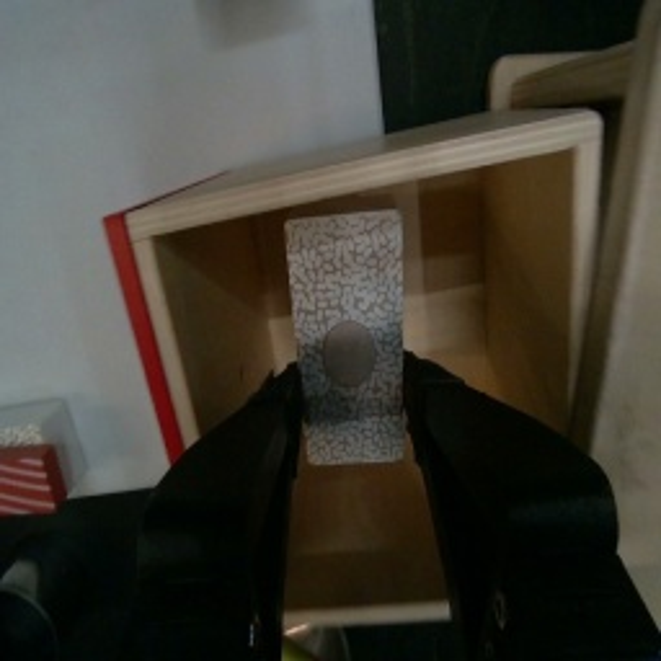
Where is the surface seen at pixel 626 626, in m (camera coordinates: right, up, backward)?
(0.046, -0.035, -0.063)

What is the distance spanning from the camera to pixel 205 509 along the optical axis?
0.072 m

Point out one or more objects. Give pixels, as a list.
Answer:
- grey speckled panel (344, 272)
- rice (29, 478)
- wooden box (515, 194)

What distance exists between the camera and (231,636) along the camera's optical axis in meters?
0.065

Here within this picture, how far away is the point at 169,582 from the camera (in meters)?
0.070

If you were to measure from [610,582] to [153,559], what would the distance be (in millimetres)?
78

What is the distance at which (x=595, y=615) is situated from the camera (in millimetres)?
64

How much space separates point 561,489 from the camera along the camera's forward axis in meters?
0.072

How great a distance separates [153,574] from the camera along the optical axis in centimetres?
7.0

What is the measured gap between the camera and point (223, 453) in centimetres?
8.7

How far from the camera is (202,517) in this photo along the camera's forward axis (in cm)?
7.1

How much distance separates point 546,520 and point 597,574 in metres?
0.011

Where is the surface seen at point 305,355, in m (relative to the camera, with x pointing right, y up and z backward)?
(-0.009, -0.007, -0.136)
